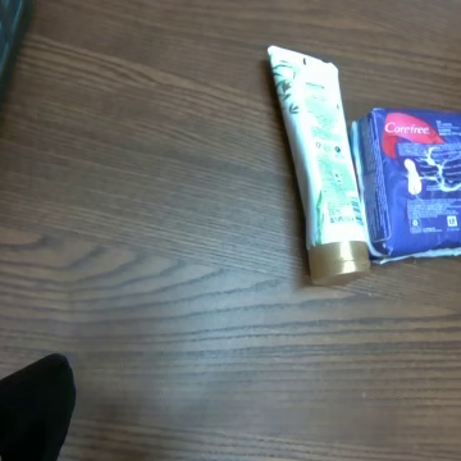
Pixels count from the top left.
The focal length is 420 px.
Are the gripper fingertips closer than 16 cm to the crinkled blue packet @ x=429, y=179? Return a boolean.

False

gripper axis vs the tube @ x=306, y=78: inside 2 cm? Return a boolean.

False

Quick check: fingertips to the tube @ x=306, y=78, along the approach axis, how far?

31.7 cm

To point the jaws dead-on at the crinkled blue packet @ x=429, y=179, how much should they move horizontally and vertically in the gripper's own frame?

Right 11.9 cm, down 4.0 cm

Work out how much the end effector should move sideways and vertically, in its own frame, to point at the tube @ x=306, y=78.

Right 1.9 cm, up 3.2 cm

